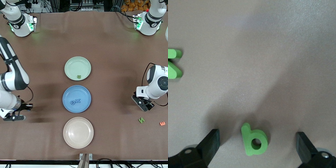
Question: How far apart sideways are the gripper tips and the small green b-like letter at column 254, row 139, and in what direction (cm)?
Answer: Best guess: 0.4 cm left.

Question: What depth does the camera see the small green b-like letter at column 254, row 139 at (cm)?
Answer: Around 14.4 cm.

